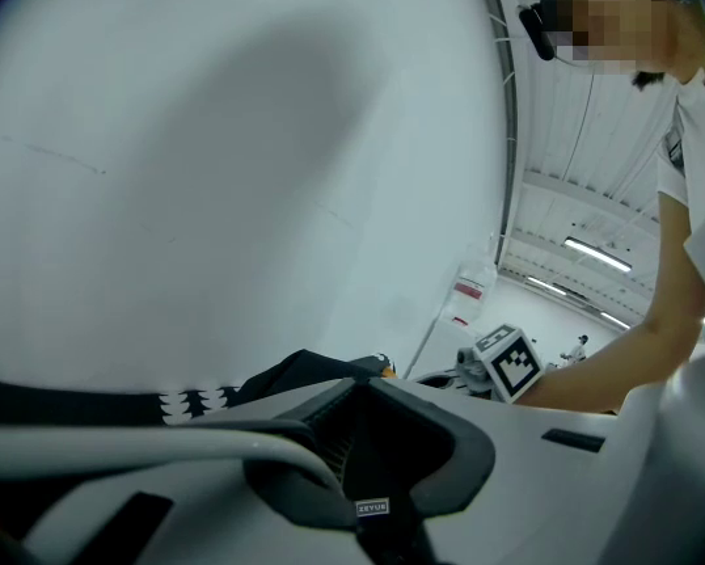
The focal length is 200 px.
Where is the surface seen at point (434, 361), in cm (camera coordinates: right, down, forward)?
(55.4, 53.5, 122.8)

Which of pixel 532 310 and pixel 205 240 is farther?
pixel 532 310

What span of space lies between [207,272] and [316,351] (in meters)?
0.334

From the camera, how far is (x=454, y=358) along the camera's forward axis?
1.165 metres

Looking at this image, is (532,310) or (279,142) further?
(532,310)

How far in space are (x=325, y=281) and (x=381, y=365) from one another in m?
0.466

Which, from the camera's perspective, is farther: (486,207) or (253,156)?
(486,207)

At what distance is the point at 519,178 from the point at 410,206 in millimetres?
2300

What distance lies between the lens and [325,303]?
0.451 meters

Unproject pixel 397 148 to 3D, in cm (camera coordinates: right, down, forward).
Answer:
(10.9, -32.7, 42.2)

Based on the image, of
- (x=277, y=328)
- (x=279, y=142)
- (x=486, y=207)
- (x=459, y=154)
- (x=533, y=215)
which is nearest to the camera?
(x=279, y=142)

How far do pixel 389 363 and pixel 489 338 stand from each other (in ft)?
1.928

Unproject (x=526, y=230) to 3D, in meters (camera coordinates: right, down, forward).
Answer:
(3.220, -0.987, 2.892)

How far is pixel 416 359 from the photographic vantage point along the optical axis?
4.321 feet

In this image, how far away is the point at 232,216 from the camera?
0.244 meters

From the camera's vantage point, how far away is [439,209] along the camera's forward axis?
71.8 centimetres

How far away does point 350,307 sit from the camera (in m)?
0.529

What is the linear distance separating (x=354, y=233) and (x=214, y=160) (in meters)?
0.299

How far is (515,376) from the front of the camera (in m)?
0.171

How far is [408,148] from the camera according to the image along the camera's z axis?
0.449 m

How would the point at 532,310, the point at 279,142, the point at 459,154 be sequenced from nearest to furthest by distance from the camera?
the point at 279,142
the point at 459,154
the point at 532,310

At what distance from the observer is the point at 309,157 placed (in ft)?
0.950

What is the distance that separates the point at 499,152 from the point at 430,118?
4.822 ft
